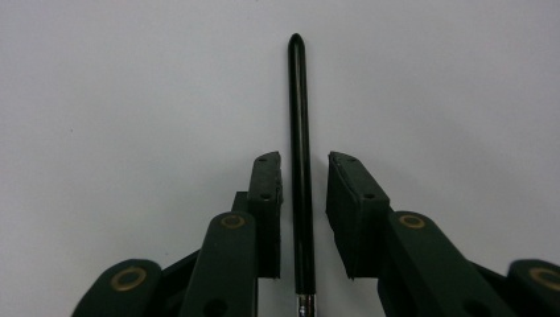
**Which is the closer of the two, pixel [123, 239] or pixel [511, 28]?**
Pixel [123, 239]

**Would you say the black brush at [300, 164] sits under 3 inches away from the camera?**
No

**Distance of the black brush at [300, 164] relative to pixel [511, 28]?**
4.7 inches

